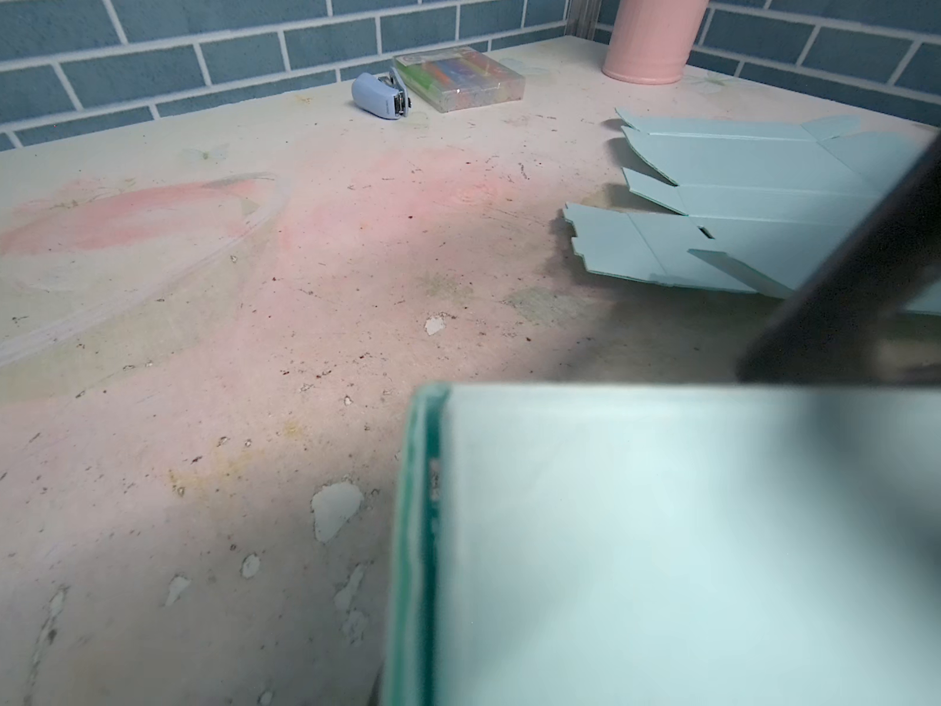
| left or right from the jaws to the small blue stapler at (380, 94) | Left |
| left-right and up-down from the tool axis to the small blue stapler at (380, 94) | Left by 4.2 cm, up by 15.2 cm |
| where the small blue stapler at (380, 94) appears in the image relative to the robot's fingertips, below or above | Above |
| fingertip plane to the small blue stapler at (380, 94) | 40.1 cm |
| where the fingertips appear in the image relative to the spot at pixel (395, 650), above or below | Above |
